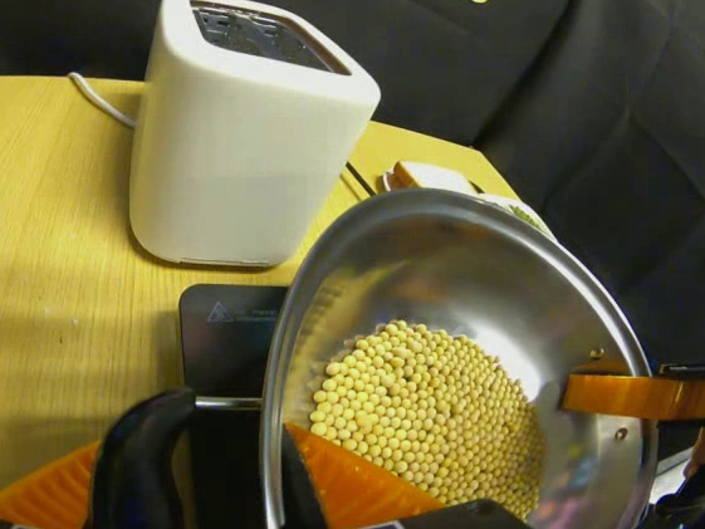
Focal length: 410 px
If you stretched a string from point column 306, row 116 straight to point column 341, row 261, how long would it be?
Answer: Approx. 3.3 inches
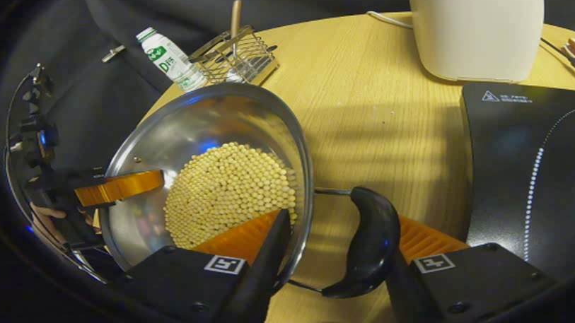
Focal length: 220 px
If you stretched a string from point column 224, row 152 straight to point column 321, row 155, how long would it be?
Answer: Approx. 4.2 inches
